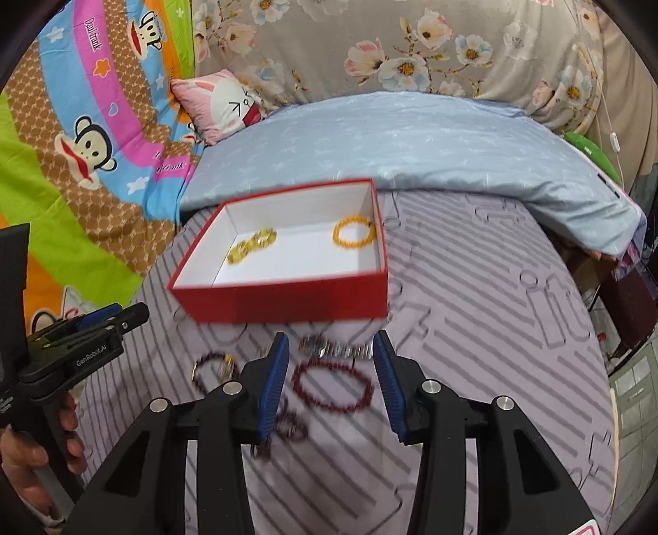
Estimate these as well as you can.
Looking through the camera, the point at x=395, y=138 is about 0.523 m away.
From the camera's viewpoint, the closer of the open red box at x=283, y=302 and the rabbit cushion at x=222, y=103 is the open red box.
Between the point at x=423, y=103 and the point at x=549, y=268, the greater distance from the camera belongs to the point at x=423, y=103.
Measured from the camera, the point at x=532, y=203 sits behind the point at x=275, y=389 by 0.273 m.
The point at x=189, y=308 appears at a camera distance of 0.255 m.
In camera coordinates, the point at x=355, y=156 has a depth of 0.466 m.
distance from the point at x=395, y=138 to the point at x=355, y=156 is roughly 0.145 m
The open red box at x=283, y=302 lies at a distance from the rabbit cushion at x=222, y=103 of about 0.961 m.
